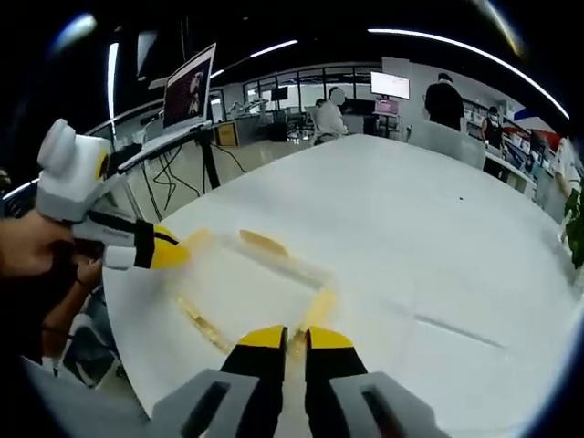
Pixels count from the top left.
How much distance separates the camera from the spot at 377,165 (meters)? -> It's about 0.477 meters away.
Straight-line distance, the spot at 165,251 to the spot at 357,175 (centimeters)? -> Somewhere around 40.3 centimeters.
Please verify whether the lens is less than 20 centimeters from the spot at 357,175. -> no
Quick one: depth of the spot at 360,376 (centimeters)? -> Close to 5.4 centimeters.
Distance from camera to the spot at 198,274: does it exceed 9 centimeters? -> yes
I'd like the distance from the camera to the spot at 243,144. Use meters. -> The spot at 243,144 sits about 3.849 meters away.
